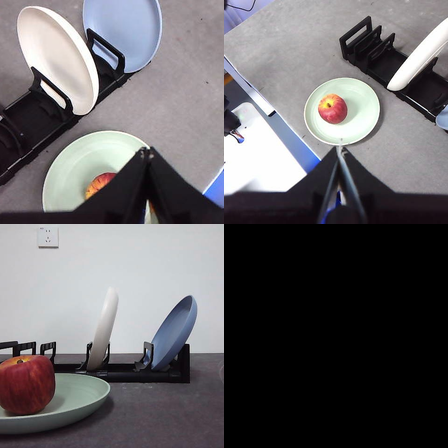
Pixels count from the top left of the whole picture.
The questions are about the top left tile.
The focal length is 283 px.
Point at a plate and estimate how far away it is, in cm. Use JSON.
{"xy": [83, 161], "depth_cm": 50.7}
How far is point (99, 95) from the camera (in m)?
0.558
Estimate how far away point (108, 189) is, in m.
0.090
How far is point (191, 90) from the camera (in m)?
0.588
